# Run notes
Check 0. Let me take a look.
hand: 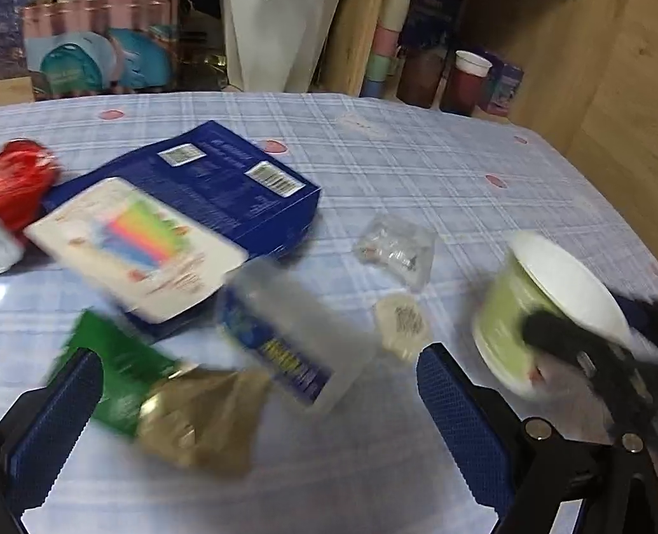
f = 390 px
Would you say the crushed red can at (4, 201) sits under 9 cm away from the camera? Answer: No.
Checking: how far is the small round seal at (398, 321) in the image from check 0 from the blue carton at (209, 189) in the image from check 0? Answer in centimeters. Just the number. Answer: 14.9
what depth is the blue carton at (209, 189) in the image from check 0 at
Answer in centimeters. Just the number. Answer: 24.1
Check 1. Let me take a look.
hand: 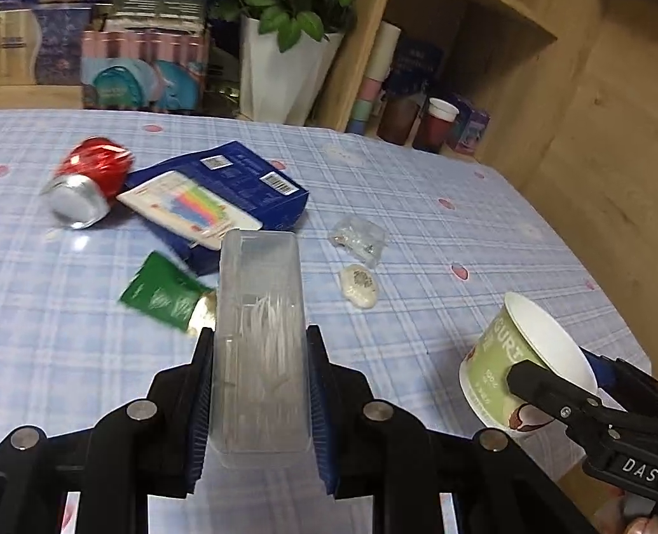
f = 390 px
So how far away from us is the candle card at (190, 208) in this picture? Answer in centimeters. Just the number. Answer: 30.6
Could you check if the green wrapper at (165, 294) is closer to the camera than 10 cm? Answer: No.
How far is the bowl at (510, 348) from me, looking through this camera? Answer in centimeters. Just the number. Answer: 19.3
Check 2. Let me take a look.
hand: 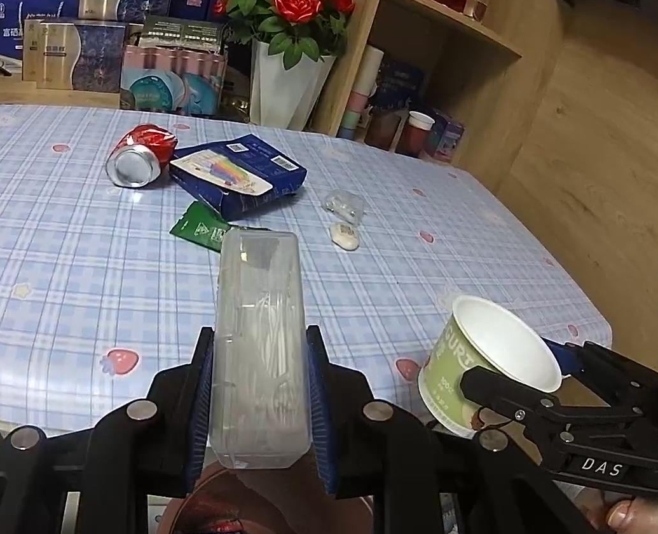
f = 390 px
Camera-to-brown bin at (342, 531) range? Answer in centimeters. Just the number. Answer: 44.8
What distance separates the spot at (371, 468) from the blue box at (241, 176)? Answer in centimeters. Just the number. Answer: 41.5
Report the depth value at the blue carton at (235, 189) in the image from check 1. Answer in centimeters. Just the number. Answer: 36.5
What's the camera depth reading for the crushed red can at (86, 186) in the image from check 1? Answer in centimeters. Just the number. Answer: 27.5
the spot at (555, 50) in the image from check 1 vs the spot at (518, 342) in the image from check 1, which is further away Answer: spot at (555, 50) in the image from check 1
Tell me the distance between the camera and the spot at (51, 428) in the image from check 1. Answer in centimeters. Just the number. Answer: 18.5
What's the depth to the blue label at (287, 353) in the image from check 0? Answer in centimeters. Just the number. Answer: 17.5
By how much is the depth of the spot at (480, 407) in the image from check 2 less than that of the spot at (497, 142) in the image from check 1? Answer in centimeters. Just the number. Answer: 63.2
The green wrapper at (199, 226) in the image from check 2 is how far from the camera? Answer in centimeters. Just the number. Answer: 39.8
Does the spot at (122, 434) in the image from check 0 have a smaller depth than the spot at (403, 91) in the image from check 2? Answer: Yes.
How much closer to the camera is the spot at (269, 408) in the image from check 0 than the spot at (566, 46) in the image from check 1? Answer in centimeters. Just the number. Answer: 42.7
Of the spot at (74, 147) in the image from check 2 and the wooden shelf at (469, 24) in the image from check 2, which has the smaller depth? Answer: spot at (74, 147) in the image from check 2
